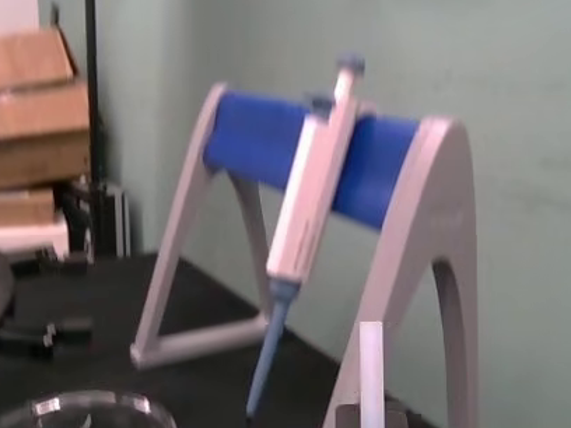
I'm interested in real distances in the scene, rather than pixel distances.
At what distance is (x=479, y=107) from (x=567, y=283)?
25.6 centimetres

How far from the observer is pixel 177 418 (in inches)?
18.54

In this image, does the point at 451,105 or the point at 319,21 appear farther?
the point at 319,21

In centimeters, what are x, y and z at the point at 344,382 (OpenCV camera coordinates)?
(3.5, 9.7, 31.5)

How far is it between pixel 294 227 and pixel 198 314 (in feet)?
1.20

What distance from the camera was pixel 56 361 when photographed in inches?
21.80

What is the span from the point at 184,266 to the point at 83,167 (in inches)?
47.53

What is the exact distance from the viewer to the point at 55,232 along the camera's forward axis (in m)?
1.73

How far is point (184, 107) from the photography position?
4.719 feet

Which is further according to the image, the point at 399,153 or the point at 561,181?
the point at 561,181

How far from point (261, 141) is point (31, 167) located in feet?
5.17

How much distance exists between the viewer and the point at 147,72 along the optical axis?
159.3cm

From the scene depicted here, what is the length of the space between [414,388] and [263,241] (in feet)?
1.41

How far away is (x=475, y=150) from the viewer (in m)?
0.73

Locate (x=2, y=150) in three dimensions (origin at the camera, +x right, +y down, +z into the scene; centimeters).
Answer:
(-86.0, -19.4, 176.2)

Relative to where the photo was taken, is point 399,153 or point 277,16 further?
point 277,16

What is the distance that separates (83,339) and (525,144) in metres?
0.55

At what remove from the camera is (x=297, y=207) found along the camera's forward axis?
13.64 inches

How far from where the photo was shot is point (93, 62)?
43.92 inches

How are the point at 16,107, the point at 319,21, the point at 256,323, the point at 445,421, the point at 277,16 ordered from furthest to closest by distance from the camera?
the point at 16,107 > the point at 277,16 > the point at 319,21 > the point at 445,421 > the point at 256,323

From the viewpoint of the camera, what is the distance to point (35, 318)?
64.4cm

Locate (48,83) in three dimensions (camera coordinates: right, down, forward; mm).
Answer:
(-726, -403, 1769)

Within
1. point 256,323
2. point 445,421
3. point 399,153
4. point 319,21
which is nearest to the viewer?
point 399,153
